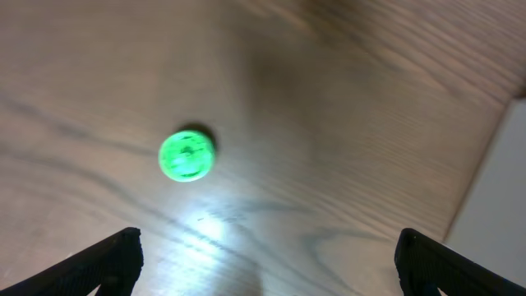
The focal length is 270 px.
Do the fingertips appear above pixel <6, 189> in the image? No.
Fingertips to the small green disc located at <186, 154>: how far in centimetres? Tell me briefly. 19.3cm.
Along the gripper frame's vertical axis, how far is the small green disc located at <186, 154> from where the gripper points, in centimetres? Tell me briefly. It's 5.3cm down in the gripper's frame.
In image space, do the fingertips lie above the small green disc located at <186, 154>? No.
